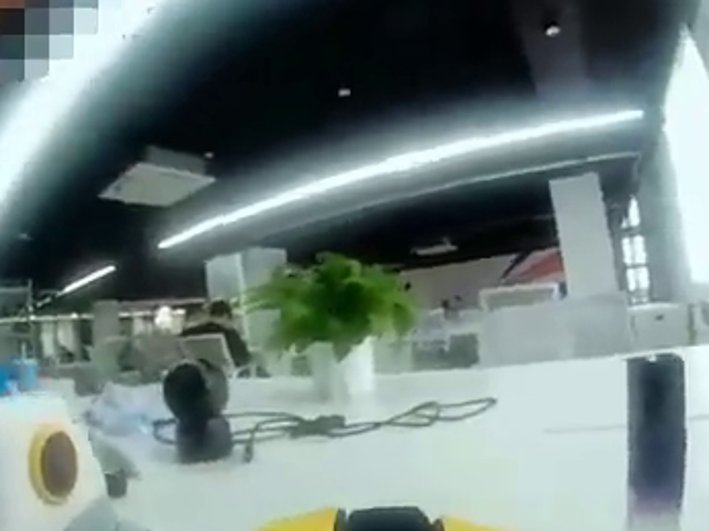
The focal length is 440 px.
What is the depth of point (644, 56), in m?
2.57
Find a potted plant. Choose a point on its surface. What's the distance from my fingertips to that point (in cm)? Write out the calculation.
Where the fingertips would meet: pixel (443, 487), depth ≈ 12.8 cm
Potted plant: pixel (330, 306), depth ≈ 86.1 cm
Ahead = object depth − fingertip depth = 86.1 − 12.8 = 73.3 cm
Right of the fingertips ≈ -16.4 cm
Down from the fingertips ≈ -6.2 cm
Straight-line distance = √(ahead² + right² + down²) = √(73.3² + (-16.4)² + (-6.2)²) = 75.4 cm
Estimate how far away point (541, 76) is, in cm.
289.4
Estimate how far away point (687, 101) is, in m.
2.54
